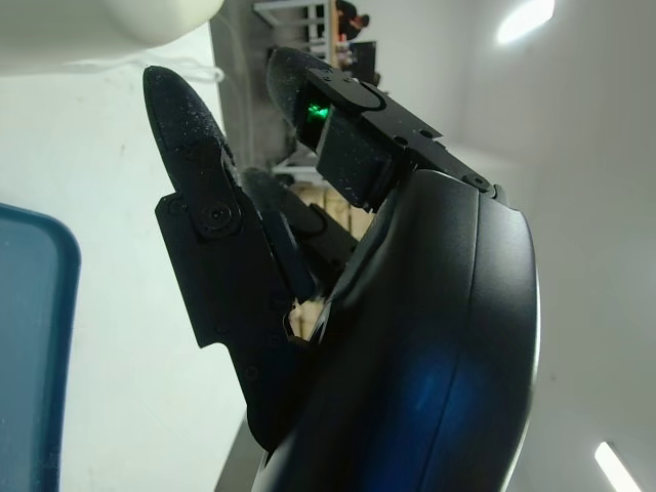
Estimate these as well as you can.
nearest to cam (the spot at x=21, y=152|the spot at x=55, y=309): The spot at x=21, y=152
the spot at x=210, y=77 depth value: 46 cm
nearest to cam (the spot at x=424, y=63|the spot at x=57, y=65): The spot at x=57, y=65
